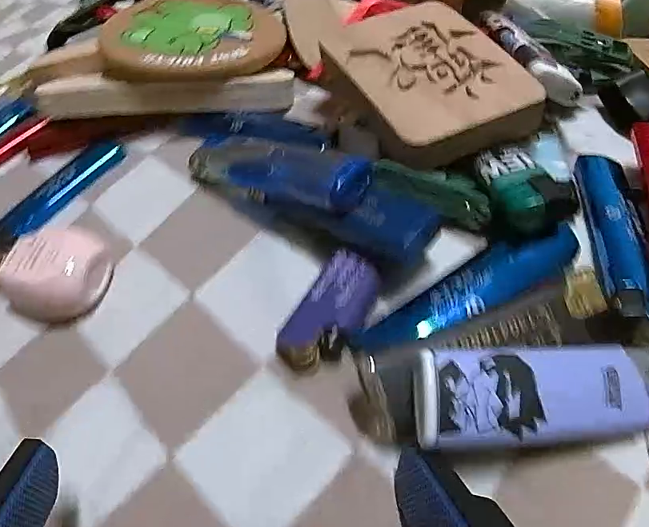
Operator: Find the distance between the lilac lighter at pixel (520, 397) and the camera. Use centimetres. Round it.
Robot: 11
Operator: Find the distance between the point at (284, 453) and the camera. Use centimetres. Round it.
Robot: 12
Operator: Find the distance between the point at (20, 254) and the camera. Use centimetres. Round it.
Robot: 16
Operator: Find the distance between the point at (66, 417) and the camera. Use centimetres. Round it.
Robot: 14
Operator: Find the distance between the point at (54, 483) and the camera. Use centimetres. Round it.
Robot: 9
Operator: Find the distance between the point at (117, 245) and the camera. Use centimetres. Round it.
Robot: 18
